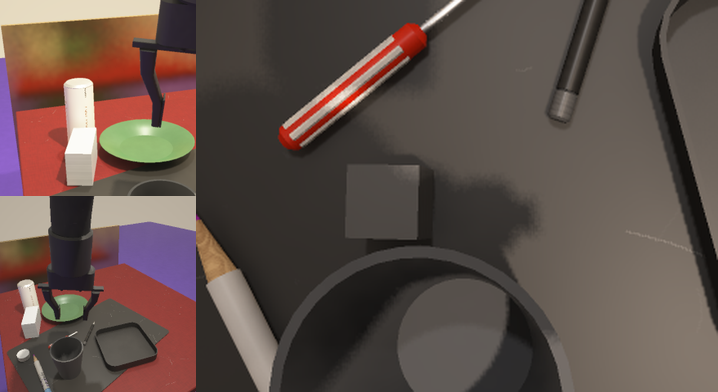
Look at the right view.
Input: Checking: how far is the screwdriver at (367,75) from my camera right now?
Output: 25.6 cm or so.
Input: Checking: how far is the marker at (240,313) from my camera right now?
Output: 26.0 cm or so.
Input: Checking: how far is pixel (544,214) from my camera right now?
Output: 25.5 cm or so.
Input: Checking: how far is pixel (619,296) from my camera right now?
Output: 25.0 cm or so.
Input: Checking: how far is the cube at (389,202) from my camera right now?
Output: 23.9 cm or so.
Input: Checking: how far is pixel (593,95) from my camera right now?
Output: 25.4 cm or so.
